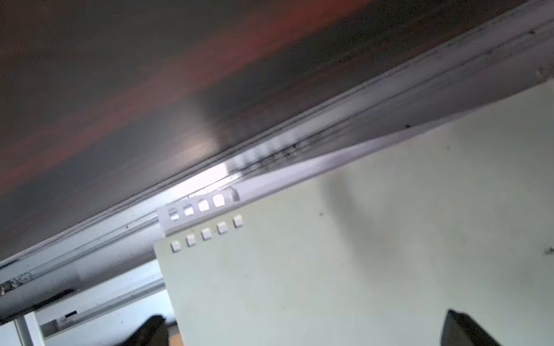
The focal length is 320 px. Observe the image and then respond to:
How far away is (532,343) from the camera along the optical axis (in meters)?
0.144

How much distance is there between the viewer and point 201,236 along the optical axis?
0.183m

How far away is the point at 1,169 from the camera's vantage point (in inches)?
4.36

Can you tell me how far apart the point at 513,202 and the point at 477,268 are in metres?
0.033

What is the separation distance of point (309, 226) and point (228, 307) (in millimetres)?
61

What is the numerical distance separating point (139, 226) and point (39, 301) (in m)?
0.108

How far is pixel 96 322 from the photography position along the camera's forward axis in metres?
0.230

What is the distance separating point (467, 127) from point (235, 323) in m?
0.149

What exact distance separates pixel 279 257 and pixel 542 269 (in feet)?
0.398

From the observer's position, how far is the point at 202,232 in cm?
18.2

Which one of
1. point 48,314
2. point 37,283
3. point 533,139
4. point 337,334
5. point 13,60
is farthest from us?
point 37,283

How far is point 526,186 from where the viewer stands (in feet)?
0.455

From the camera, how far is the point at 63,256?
0.876 ft

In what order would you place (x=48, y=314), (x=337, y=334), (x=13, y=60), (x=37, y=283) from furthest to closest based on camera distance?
(x=37, y=283) → (x=48, y=314) → (x=337, y=334) → (x=13, y=60)

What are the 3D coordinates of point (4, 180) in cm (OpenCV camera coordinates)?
(-9.5, 0.2, 12.1)

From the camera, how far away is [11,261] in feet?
0.915

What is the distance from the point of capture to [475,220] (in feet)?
0.477

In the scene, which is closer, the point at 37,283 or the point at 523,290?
the point at 523,290

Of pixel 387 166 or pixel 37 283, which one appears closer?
pixel 387 166

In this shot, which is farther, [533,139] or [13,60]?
[533,139]

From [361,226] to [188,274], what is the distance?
9.8 centimetres

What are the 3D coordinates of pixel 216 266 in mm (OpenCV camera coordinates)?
(-32, 46, 181)

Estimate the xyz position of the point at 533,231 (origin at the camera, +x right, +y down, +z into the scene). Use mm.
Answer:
(115, 24, 140)
